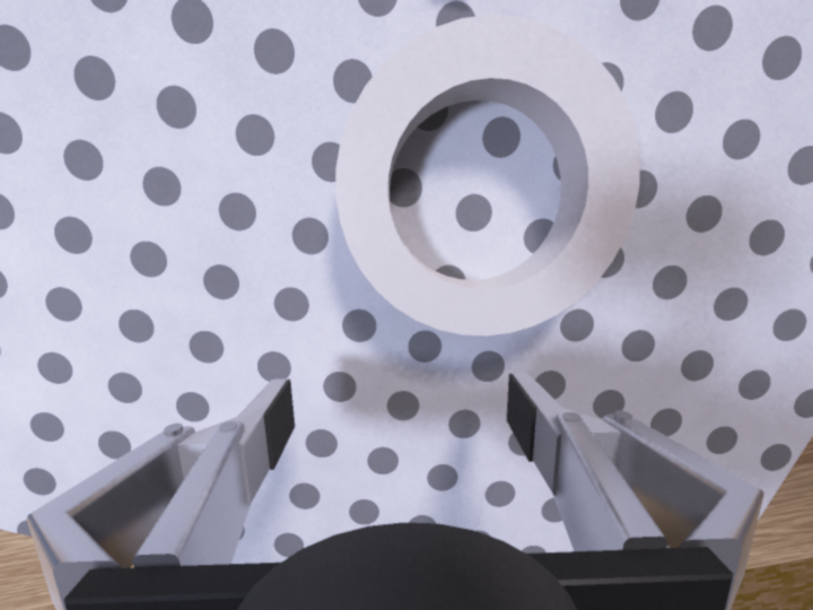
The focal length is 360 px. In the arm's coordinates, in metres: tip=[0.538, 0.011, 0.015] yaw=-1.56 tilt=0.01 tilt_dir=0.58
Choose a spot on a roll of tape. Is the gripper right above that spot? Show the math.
Roll of tape: at (569, 123)
Where the gripper would land: (400, 363)
Error right in the picture ≈ 0.064 m
Error up in the picture ≈ 0.101 m
Picture right, in the arm's axes = (cos(yaw), sin(yaw)) = (cos(-1.56), sin(-1.56)) = (0.011, -1.000)
Picture up, in the arm's axes = (-sin(yaw), cos(yaw)) = (1.000, 0.011)
Move = error right × picture right + error up × picture up = 0.064 × (0.011, -1.000) + 0.101 × (1.000, 0.011) = (0.102, -0.063) m
Target = tip + move = (0.538, 0.011) + (0.102, -0.063) = (0.640, -0.052) m
Length of the move = √(0.102² + (-0.063)²) = 0.120 m
Lined up (within 0.02 m)? 0.120 ≥ 0.02, so no
